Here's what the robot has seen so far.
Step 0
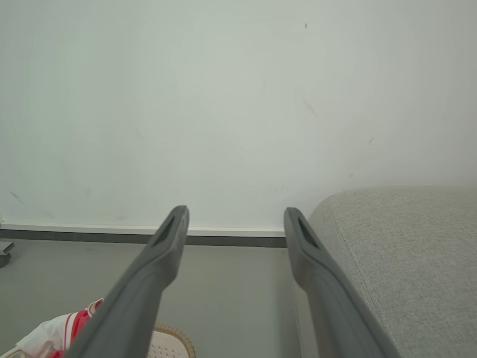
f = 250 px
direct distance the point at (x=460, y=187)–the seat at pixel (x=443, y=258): 198 mm.
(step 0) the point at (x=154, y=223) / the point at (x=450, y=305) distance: 724 mm.
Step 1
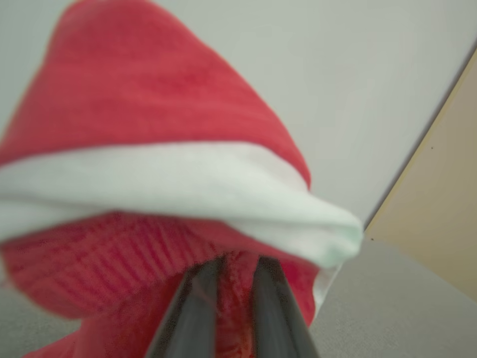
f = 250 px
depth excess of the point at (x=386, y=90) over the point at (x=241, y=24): 184 mm.
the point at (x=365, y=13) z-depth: 511 mm.
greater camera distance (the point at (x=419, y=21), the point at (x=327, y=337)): The point at (x=419, y=21).
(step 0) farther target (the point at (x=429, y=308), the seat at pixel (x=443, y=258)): The seat at pixel (x=443, y=258).
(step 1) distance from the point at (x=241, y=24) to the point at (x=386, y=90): 408 mm.
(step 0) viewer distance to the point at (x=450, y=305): 195 mm.
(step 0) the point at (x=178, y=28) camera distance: 529 mm.
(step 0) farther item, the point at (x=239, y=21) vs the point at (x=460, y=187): The point at (x=239, y=21).
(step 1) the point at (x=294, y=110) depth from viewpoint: 551 mm.
